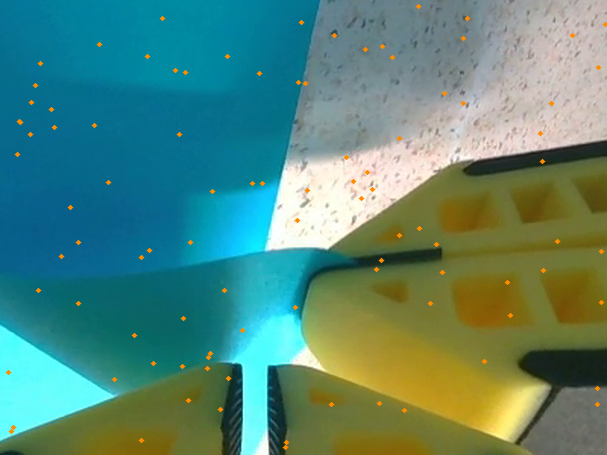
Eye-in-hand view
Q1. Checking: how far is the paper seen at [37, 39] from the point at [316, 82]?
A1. Around 6.5 cm, point to point.

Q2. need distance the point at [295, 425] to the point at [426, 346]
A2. Around 2.5 cm.

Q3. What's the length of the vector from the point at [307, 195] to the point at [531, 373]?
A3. Best guess: 7.6 cm.

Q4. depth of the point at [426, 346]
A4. I'd say 8.8 cm.

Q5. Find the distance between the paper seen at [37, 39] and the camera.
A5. About 7.6 cm from the camera.

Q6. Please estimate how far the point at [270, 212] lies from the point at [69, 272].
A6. They're about 5.0 cm apart.

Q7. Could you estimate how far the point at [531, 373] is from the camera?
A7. It's 8.0 cm away.

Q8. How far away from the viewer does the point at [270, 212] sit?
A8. The point at [270, 212] sits about 13.7 cm away.

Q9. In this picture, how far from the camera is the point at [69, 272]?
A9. I'd say 10.2 cm.

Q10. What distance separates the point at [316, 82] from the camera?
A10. Looks like 12.7 cm.

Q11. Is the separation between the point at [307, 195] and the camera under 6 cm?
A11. no

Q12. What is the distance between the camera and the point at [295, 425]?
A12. Looks like 7.2 cm.

